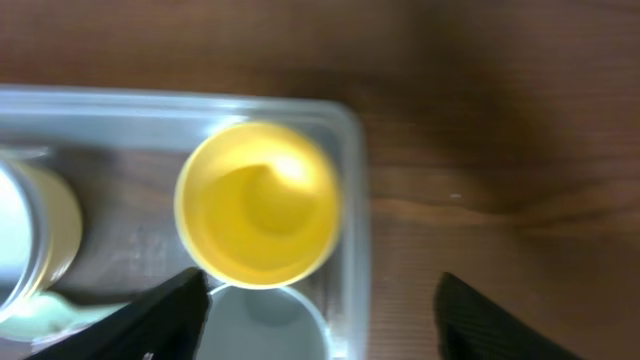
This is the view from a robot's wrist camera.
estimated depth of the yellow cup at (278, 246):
17.0 cm
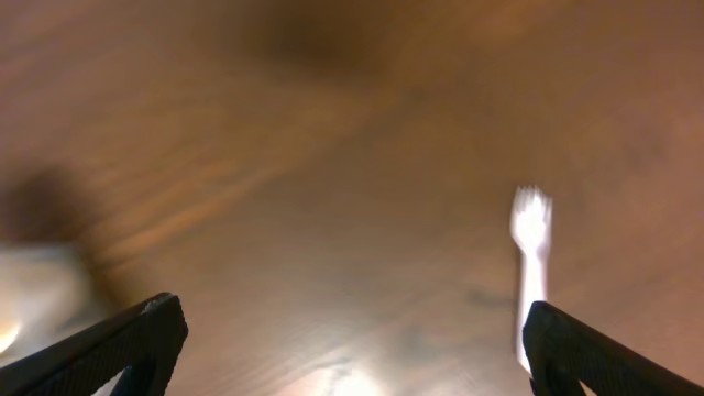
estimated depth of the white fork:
31.5 cm
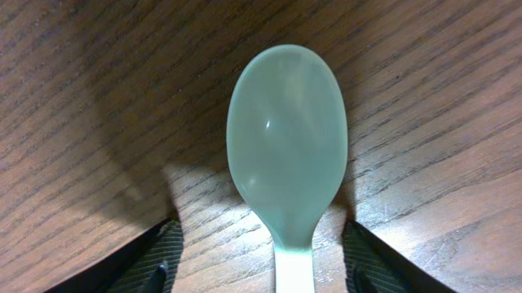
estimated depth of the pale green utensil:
7.1 cm
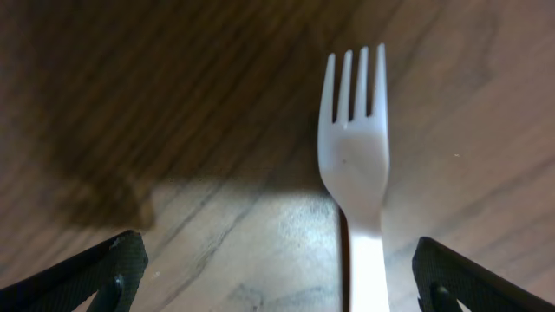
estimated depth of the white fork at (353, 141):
10.1 cm
